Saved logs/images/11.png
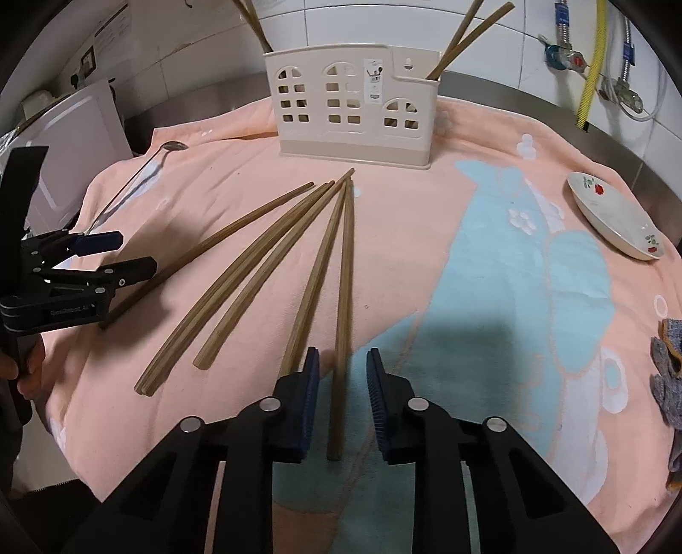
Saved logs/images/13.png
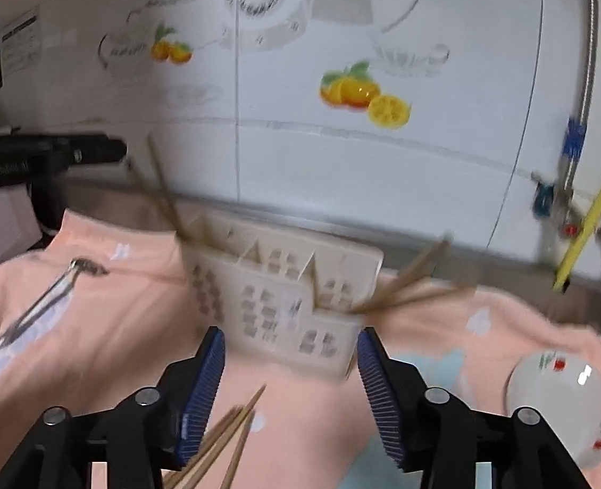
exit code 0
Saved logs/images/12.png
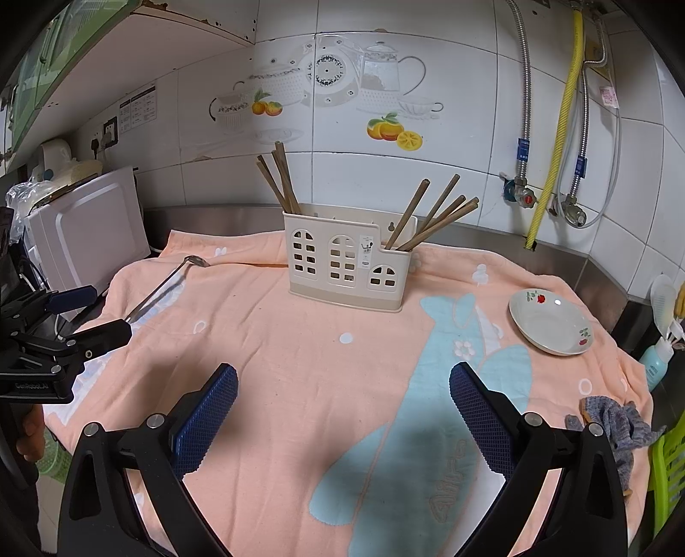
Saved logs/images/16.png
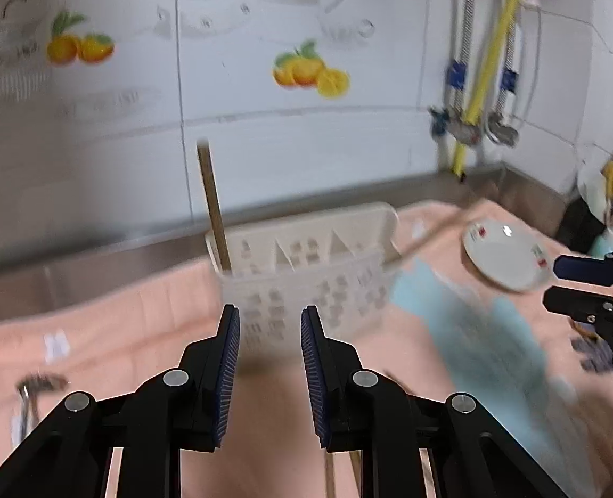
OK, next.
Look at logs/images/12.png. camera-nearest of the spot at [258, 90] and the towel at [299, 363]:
towel at [299, 363]
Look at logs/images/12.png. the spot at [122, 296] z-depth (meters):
0.376
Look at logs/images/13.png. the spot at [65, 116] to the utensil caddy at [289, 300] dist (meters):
0.508
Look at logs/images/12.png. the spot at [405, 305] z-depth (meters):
0.435
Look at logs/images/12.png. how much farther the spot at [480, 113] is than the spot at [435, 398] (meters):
0.059
